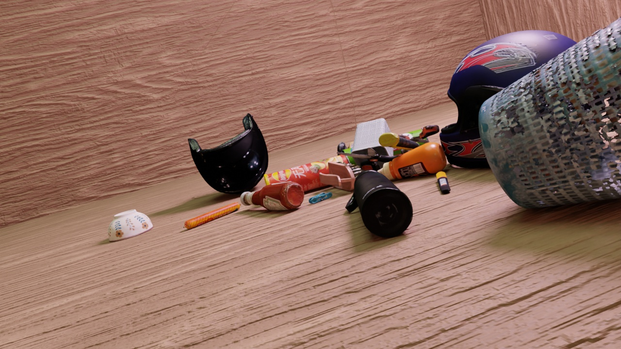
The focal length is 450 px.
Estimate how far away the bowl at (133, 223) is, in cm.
117.9
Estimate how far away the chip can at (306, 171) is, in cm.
112.1
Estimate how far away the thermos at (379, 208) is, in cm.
70.8
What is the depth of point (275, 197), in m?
0.98
